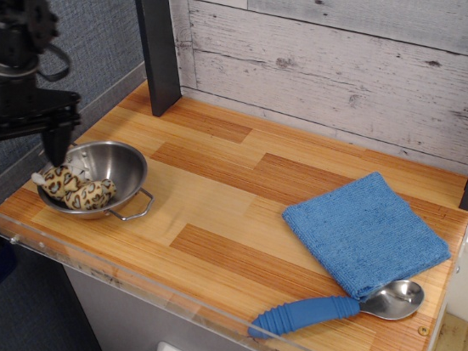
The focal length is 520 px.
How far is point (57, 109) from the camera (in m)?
0.43
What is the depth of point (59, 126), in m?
0.43
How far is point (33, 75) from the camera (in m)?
0.37
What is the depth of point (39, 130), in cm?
42.9
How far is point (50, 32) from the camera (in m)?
0.37
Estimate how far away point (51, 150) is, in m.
0.45
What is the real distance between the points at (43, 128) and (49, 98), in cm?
2.7
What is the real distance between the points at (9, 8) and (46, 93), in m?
0.08
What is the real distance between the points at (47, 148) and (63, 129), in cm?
4.4
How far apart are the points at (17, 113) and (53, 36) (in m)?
0.07
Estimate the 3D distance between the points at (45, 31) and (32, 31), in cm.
2.0
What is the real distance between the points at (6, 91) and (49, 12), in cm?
6.6
